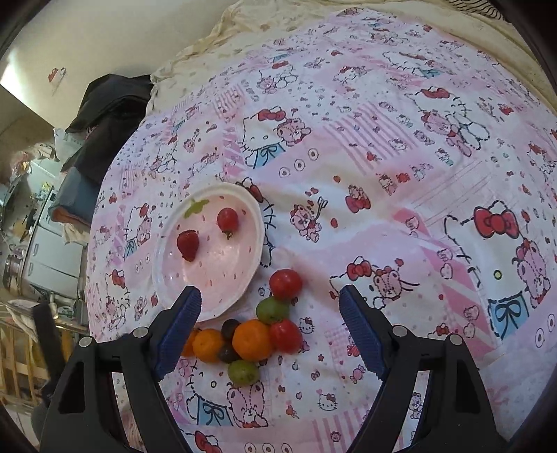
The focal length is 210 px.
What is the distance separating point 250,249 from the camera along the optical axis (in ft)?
0.87

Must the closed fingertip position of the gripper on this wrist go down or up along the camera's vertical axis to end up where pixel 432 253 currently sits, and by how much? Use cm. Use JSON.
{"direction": "up", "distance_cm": 1.9}

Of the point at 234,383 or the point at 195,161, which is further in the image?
the point at 195,161

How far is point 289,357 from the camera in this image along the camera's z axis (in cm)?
18.5

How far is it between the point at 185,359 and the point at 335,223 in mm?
260

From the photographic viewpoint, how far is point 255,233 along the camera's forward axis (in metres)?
0.26

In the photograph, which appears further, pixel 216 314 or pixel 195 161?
pixel 195 161

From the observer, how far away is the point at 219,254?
0.954 ft

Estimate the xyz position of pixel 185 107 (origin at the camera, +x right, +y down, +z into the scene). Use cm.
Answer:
(-28.0, -41.2, 58.6)

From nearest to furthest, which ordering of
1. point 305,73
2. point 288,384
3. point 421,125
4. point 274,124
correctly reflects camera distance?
1. point 288,384
2. point 421,125
3. point 274,124
4. point 305,73

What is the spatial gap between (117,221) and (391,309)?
54.6 cm

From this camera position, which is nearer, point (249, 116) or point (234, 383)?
point (234, 383)

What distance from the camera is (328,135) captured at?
0.821 ft

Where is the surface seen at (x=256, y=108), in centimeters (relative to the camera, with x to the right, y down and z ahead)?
(-2.4, -23.0, 35.5)

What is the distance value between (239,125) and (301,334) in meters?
0.35

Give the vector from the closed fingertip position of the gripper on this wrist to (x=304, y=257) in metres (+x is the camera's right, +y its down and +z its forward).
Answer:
(0.034, -0.011, 0.084)

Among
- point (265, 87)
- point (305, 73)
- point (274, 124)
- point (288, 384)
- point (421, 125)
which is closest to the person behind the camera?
point (288, 384)

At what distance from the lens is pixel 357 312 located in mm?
88

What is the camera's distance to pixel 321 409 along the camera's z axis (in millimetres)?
138

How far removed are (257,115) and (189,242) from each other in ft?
0.81

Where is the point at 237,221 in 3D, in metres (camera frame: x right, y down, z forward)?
(-0.043, -0.014, 0.283)

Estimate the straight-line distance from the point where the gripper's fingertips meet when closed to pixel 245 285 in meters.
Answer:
0.10

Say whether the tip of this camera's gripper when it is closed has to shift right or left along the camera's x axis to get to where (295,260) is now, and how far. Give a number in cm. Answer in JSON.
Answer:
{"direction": "right", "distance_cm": 2.5}

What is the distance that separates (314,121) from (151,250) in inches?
13.33

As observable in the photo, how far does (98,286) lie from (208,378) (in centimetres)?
36.1

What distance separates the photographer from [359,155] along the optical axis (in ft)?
0.71

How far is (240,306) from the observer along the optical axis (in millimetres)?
239
